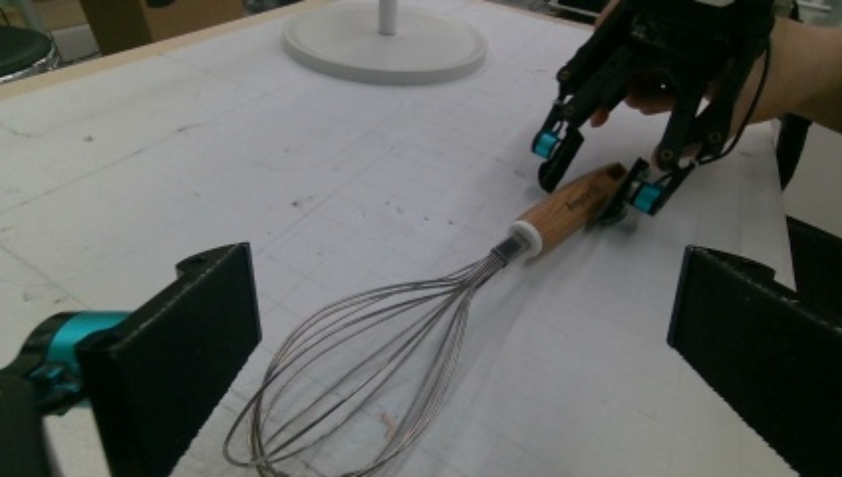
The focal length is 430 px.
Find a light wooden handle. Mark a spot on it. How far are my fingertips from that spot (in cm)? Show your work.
Where the fingertips would meet: pixel (457, 267), depth ≈ 11.4 cm
Light wooden handle: pixel (562, 213), depth ≈ 23.0 cm
Ahead = object depth - fingertip depth = 23.0 - 11.4 = 11.6 cm
Right of the fingertips ≈ 6.6 cm
Down from the fingertips ≈ -2.1 cm
Straight-line distance = sqrt(ahead^2 + right^2 + down^2) = sqrt(11.6^2 + 6.6^2 + (-2.1)^2) = 13.5 cm
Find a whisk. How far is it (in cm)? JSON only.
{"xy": [346, 402], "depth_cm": 16.2}
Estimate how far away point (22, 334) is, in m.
0.17
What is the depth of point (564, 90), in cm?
26.5
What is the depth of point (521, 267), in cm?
22.8
